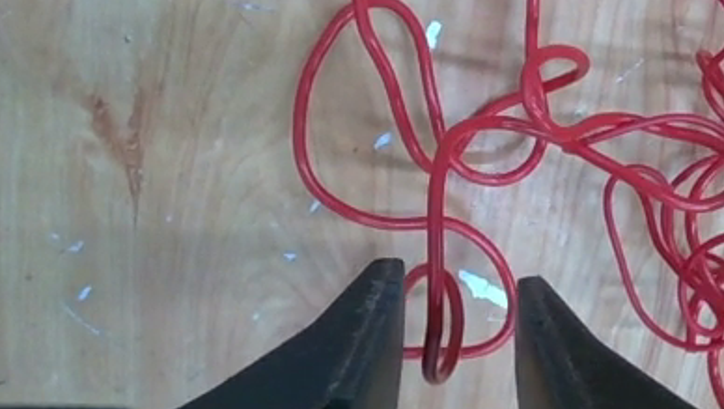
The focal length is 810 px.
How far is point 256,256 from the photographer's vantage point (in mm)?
191

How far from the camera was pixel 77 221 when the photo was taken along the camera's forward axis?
18.3 cm

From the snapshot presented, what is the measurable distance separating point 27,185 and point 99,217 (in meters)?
0.016

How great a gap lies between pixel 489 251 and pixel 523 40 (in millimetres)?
51

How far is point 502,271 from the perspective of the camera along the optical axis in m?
0.197

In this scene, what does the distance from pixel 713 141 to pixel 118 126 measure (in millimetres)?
137

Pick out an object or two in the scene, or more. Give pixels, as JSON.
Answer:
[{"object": "red cables", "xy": [702, 198]}]

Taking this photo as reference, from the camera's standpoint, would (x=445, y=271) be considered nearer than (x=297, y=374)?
No

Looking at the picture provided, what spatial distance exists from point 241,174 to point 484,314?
0.070m

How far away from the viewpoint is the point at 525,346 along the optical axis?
11.8 centimetres

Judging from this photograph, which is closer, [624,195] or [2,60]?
[2,60]

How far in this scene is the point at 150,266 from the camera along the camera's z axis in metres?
0.189

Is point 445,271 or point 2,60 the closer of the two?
point 2,60

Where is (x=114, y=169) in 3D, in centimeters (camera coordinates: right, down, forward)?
(-5.2, -0.8, 18.1)

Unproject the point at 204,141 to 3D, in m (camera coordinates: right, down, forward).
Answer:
(-0.034, -0.014, 0.181)

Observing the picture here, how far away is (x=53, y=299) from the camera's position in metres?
0.188

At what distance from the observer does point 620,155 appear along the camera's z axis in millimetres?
193

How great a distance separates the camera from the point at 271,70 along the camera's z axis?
17.8cm
